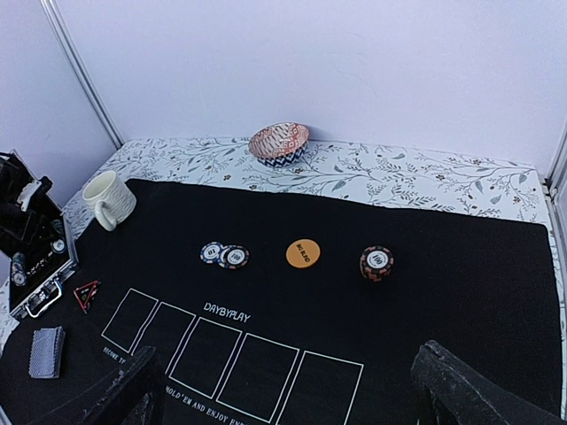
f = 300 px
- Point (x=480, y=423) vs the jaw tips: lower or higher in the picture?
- In the picture, point (x=480, y=423) appears lower than the jaw tips.
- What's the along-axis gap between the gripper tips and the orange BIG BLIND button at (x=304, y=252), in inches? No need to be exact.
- 12 in or so.
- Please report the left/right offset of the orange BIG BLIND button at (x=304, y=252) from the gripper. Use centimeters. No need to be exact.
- Just about 3 cm right.
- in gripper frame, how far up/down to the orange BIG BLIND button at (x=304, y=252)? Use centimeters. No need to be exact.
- Shift 15 cm down.
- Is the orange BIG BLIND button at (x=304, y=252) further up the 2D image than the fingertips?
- Yes.
